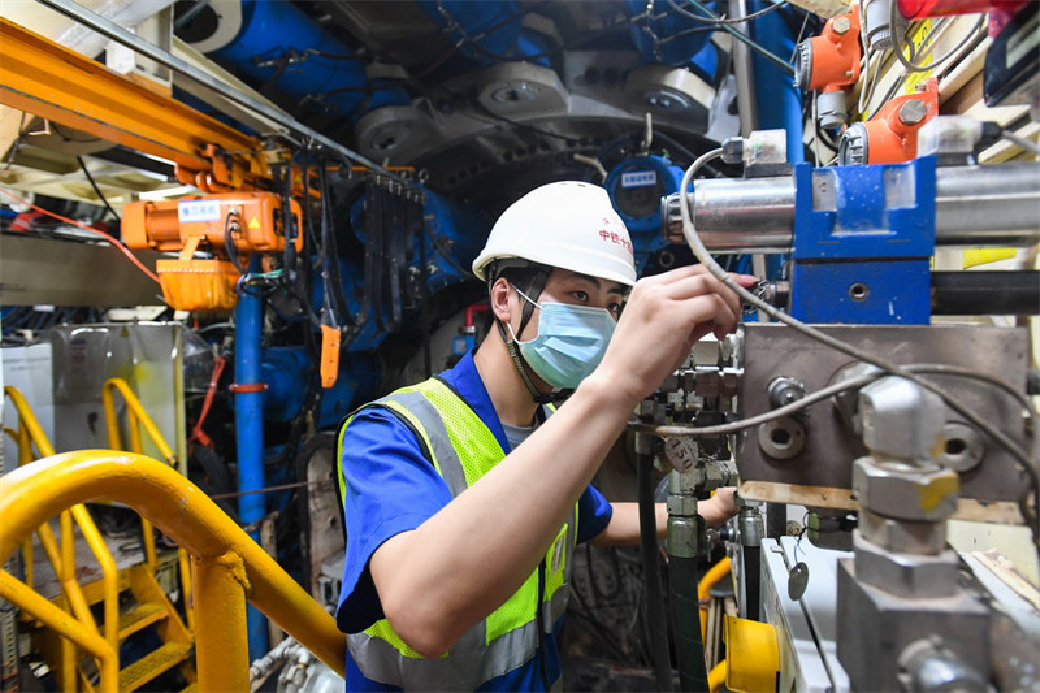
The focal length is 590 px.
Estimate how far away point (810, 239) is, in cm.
77.3
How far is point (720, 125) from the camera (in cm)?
300.1
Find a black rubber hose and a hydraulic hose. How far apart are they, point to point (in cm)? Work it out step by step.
Black rubber hose: pixel (654, 575), depth ≈ 114.9 cm
Hydraulic hose: pixel (687, 579), depth ≈ 106.6 cm
Gap across the image ≈ 4.7 cm
Depth gap = 114.9 − 106.6 = 8.3 cm
Total distance = √(gap across the image² + depth gap²) = √(4.7² + 8.3²) = 9.5 cm
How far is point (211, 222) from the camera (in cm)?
252.6
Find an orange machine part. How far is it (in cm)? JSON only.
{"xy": [211, 222], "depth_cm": 252.6}
